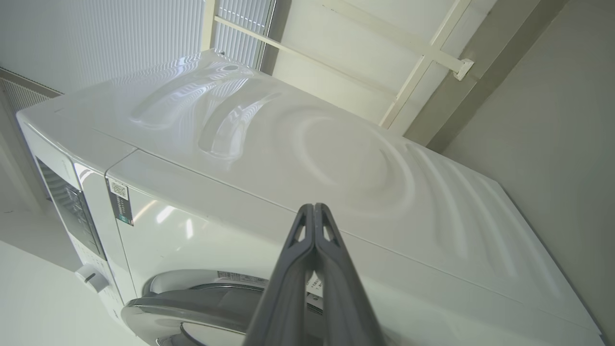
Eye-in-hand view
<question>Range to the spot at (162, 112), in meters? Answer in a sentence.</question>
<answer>The distance from the camera to the spot at (162, 112) is 0.283 meters.</answer>
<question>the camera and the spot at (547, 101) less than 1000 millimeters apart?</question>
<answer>yes</answer>
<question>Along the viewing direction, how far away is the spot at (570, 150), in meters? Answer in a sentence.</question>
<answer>From where the picture was taken, the spot at (570, 150) is about 0.474 meters away.</answer>
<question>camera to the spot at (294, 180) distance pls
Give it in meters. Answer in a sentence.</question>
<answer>The depth of the spot at (294, 180) is 0.275 meters.</answer>
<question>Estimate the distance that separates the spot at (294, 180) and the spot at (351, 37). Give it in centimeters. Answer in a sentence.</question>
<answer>The segment joining the spot at (294, 180) and the spot at (351, 37) has a length of 74.8 centimeters.</answer>
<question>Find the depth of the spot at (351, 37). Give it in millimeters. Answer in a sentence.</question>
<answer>From where the picture was taken, the spot at (351, 37) is about 822 millimeters away.</answer>
